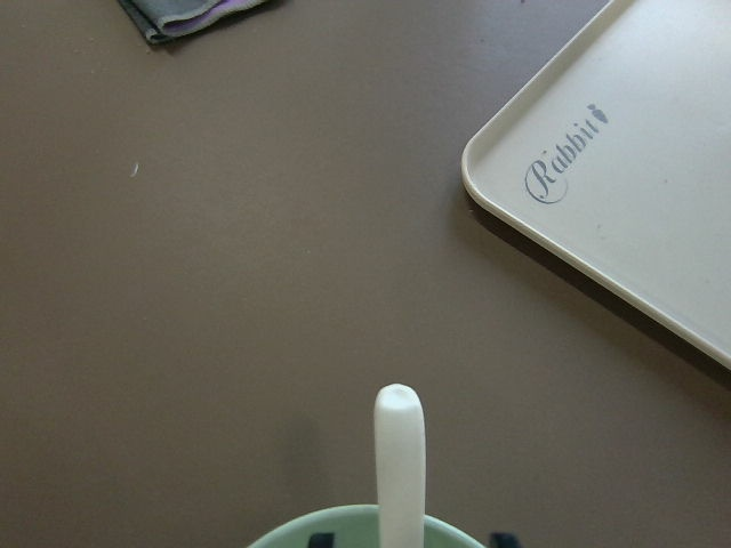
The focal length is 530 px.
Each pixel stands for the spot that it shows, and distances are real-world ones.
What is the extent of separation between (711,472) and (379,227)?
20.1 centimetres

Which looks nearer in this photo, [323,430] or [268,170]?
[323,430]

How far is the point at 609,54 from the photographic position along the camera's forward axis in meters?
0.365

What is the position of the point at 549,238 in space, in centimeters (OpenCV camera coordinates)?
(10.3, -1.9, 29.8)

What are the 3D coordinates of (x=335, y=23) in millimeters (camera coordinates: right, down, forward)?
(-23, -183, 388)

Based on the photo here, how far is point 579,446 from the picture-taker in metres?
0.247

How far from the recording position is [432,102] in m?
0.350

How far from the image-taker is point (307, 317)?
0.280 m

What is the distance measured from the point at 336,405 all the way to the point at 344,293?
0.060 m

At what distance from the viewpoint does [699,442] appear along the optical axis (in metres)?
0.247

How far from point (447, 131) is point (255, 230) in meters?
0.137

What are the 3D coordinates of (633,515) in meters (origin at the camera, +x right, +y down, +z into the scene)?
(0.118, 0.108, 0.233)

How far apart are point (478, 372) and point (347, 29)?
267mm

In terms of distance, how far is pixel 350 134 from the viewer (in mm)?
339

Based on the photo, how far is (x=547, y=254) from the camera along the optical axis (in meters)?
0.295

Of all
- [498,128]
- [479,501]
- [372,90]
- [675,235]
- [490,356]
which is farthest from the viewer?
[372,90]

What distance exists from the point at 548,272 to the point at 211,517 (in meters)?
0.209

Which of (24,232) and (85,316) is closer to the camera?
(85,316)

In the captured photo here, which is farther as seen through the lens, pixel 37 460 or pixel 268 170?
pixel 268 170

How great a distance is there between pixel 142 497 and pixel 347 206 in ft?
0.602

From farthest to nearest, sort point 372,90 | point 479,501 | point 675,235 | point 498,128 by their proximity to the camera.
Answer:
1. point 372,90
2. point 498,128
3. point 675,235
4. point 479,501

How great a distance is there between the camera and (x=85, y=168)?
1.081ft

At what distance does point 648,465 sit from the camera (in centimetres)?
24.3
